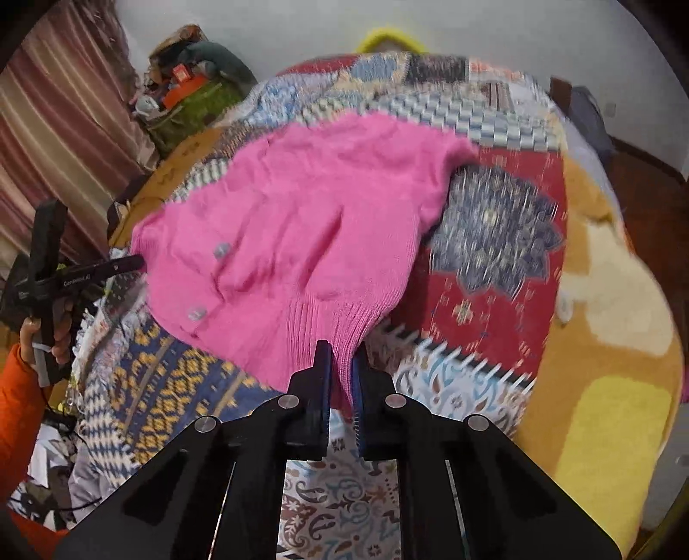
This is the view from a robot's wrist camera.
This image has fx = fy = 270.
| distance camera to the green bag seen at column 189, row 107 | 108 centimetres. |
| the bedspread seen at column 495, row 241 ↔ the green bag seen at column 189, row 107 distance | 164 centimetres. |
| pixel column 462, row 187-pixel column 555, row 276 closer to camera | Pixel column 555, row 276. |
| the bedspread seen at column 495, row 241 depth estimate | 17 centimetres. |
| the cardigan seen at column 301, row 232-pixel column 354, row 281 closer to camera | Pixel column 354, row 281. |
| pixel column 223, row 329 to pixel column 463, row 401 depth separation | 3 centimetres. |
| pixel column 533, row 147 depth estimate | 18 centimetres. |
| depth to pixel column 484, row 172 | 18 centimetres. |
